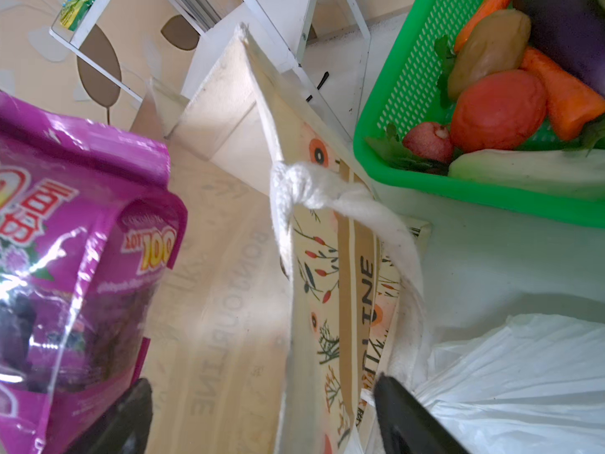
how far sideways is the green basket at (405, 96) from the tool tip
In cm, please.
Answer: That's 17.2 cm right.
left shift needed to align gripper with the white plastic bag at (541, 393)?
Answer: No
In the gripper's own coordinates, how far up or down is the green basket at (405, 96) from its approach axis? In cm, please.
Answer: Shift 7.5 cm up.
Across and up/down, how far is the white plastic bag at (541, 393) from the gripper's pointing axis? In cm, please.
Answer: Go 20.2 cm right and 10.0 cm down.
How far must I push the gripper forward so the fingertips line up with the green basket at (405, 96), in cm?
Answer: I'd say 30.3 cm.
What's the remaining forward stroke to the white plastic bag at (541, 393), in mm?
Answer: 68 mm or so.
